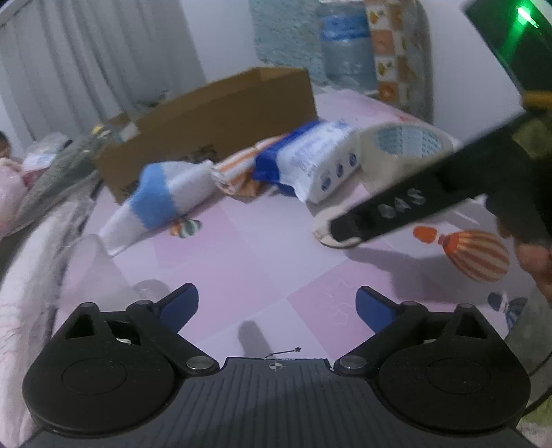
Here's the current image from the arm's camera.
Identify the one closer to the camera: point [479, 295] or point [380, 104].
Point [479, 295].
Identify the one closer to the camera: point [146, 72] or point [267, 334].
Point [267, 334].
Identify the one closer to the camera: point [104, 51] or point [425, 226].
Point [425, 226].
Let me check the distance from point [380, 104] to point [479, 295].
Approximately 18.1 inches.
